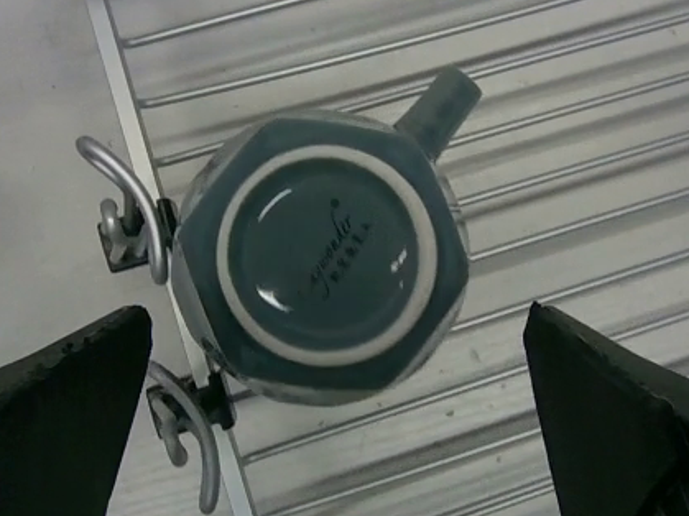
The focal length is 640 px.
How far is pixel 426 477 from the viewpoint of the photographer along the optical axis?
0.972 ft

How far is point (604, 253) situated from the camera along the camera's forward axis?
302 millimetres

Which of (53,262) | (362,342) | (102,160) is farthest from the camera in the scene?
(53,262)

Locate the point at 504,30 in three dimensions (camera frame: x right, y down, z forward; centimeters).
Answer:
(7.6, -10.9, 30.1)

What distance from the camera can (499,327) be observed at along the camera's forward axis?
299 millimetres

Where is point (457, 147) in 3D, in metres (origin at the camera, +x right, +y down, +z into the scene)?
(0.053, -0.052, 0.299)

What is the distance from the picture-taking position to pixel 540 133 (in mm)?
302

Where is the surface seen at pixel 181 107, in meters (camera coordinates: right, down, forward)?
(-0.074, -0.068, 0.292)

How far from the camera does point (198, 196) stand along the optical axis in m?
0.14

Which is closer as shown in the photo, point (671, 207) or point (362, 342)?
point (362, 342)

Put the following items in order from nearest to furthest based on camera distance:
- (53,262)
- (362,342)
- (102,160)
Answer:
(362,342) < (102,160) < (53,262)

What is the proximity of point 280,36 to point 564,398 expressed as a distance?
22.6cm

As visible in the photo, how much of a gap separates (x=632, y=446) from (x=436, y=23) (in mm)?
246

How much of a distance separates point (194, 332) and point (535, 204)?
0.659ft

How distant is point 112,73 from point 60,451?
14.9cm

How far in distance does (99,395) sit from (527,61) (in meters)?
0.25

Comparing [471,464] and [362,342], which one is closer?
[362,342]

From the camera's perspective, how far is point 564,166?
0.991 ft

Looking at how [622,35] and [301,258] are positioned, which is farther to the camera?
[622,35]

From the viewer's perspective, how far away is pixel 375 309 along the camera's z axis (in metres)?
0.14

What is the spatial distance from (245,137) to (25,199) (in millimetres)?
190

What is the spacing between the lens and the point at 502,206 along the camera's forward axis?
11.81 inches

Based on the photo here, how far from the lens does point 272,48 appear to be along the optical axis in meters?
0.29
